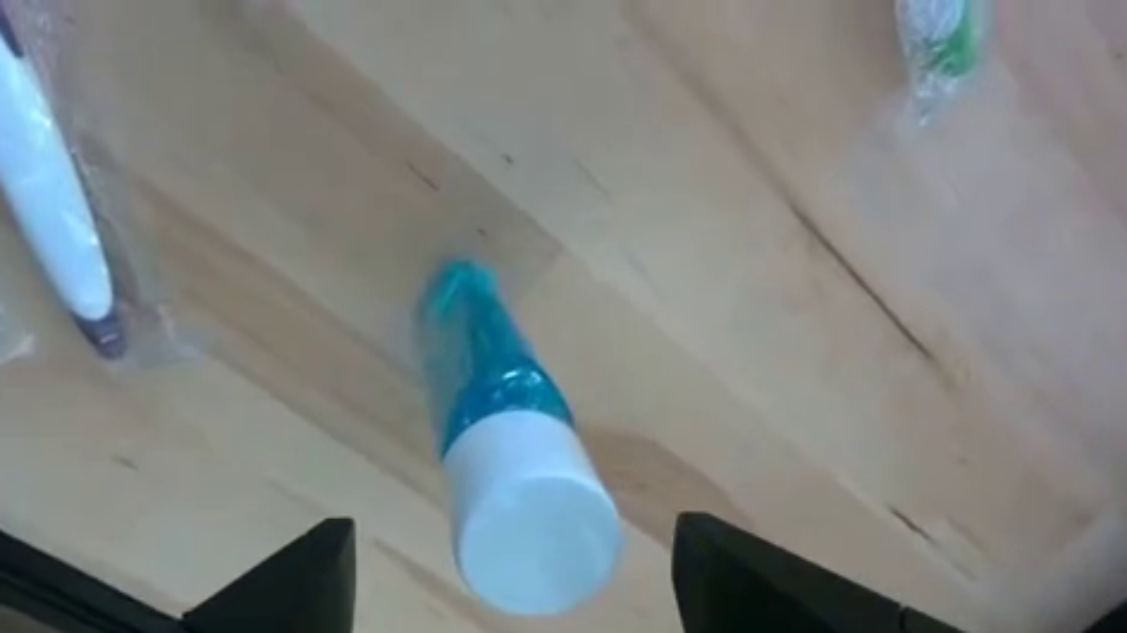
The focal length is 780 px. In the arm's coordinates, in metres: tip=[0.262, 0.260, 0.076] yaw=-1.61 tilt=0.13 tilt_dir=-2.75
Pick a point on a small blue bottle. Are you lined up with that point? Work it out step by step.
Small blue bottle: at (497, 455)
Going straight down, the gripper lands at: (531, 554)
Error right in the image ≈ -0.005 m
Error up in the image ≈ 0.013 m
Image right, in the arm's axes = (cos(yaw), sin(yaw)) = (cos(-1.61), sin(-1.61)) = (-0.039, -0.999)
Image up, in the arm's axes = (-sin(yaw), cos(yaw)) = (0.999, -0.039)
Move = error right × image right + error up × image up = -0.005 × (-0.039, -0.999) + 0.013 × (0.999, -0.039) = (0.013, 0.004) m
Target = tip + move = (0.262, 0.260) + (0.013, 0.004) = (0.275, 0.264) m
Distance to move = √(0.013² + 0.004²) = 0.014 m
Lined up (within 0.02 m)? 0.014 < 0.02, so yes
